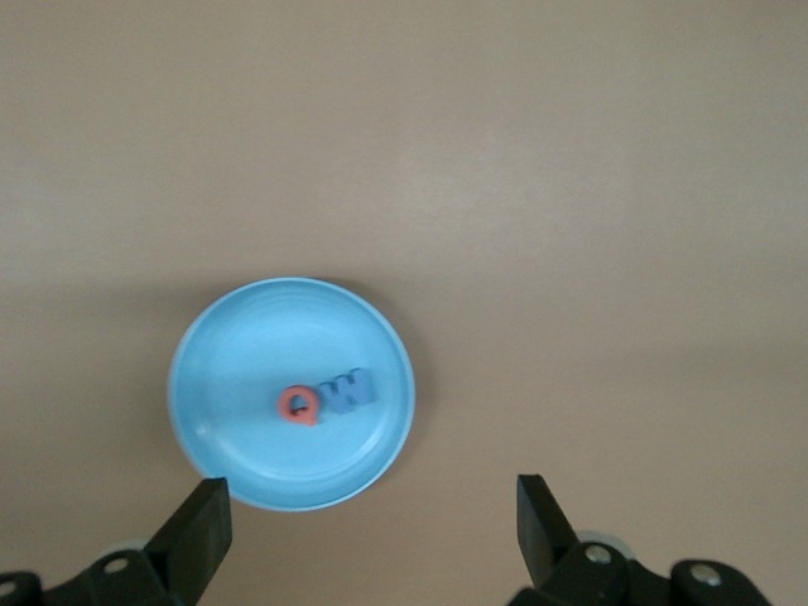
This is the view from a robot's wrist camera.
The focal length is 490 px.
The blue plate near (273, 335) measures 19.9 cm across.
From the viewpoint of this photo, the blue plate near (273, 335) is 41.2 cm away.
